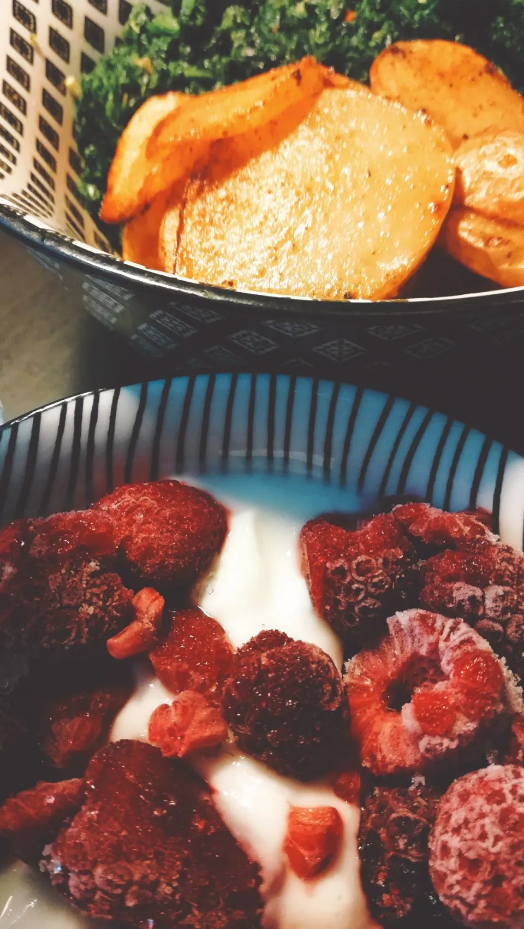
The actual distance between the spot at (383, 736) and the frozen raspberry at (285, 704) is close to 0.6 inches.
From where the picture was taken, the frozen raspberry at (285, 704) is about 6.0 inches away.
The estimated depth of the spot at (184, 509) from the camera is 6.7 inches.
